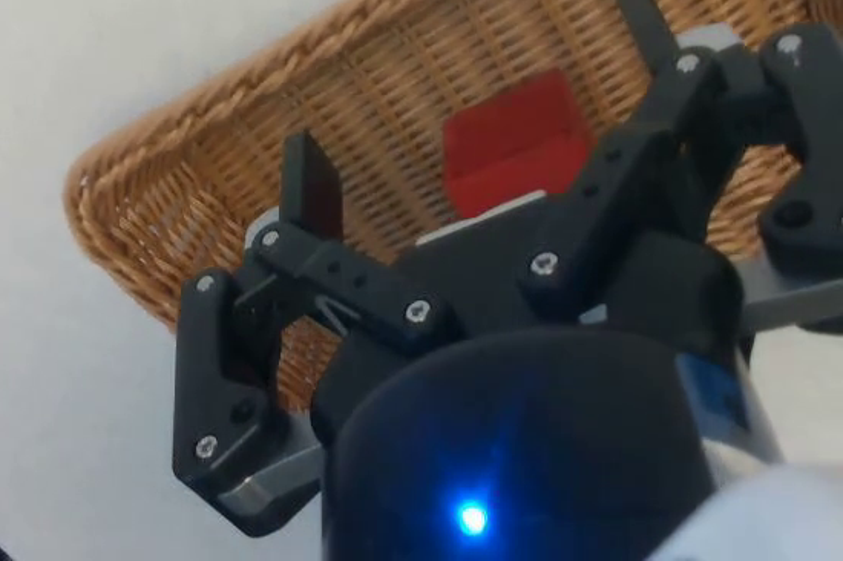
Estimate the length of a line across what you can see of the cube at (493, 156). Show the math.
True size ≈ 5.4 cm
Opposite edges: (443, 179), (584, 117)
Size in the image = √((584 − 443)² + (179 − 117)²) = 154 px
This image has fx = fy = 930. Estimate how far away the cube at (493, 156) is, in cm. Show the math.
Distance = focal length × true size ÷ size in the image = 930 × 5.4 ÷ 154 = 32.6 cm
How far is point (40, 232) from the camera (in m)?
0.45
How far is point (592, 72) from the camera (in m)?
0.36
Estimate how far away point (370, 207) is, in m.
0.40
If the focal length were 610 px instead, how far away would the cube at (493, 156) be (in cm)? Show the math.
Distance = focal length × true size ÷ size in the image = 610 × 5.4 ÷ 154 = 21.4 cm
